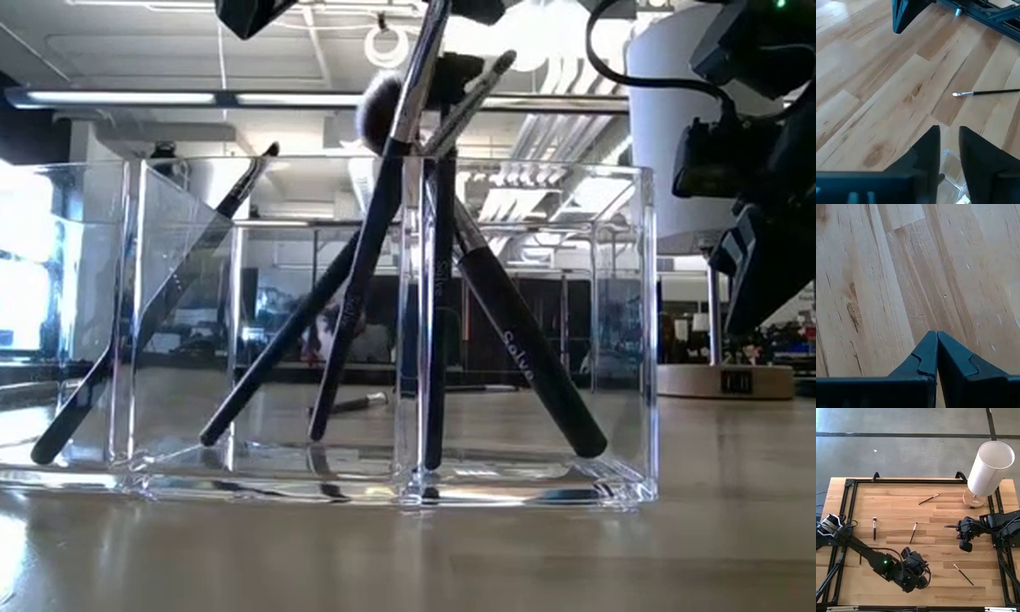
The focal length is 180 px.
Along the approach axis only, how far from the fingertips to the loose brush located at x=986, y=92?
approx. 24.1 cm
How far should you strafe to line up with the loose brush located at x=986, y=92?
right by 8.6 cm
